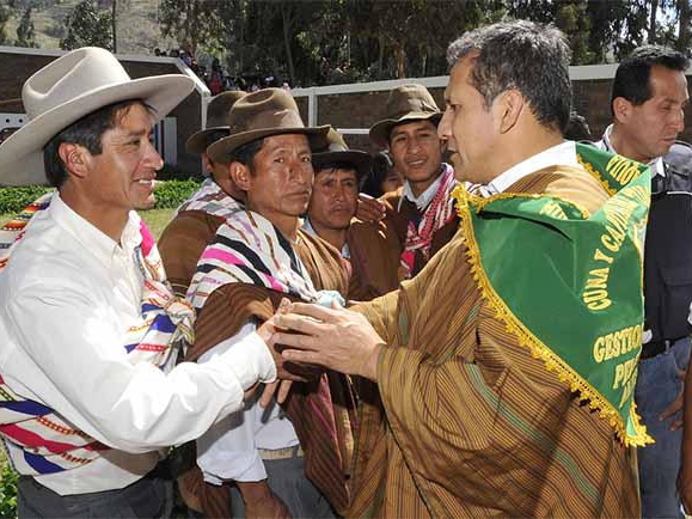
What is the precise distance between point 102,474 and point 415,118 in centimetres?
277

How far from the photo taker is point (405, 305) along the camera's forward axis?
234 centimetres

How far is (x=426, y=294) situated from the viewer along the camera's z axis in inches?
85.9

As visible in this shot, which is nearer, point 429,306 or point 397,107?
point 429,306

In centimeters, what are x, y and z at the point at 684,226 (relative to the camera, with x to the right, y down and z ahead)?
(163, -16, 325)

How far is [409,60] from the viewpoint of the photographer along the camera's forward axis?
34.1m

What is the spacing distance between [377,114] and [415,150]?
46.9 ft

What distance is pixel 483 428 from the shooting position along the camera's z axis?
5.93 feet

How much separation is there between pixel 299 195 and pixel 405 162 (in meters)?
1.52

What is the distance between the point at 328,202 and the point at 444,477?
198 cm

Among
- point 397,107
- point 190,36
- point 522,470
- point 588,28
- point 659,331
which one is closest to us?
point 522,470

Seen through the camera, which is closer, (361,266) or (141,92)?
(141,92)

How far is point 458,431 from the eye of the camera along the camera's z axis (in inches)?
71.8

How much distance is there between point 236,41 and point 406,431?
151 feet

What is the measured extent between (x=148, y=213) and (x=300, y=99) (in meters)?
7.14

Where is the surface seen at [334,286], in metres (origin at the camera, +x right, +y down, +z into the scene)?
(-0.05, 0.12, 2.95)

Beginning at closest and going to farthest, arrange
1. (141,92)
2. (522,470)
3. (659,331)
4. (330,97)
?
(522,470) < (141,92) < (659,331) < (330,97)

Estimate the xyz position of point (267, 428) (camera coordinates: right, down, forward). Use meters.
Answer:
(-0.31, 0.67, 2.67)

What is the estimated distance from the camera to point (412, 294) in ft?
7.62

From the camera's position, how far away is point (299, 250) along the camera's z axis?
114 inches

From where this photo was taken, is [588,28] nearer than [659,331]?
No

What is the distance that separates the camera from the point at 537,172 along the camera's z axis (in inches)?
80.7

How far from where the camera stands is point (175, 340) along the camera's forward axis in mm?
2183
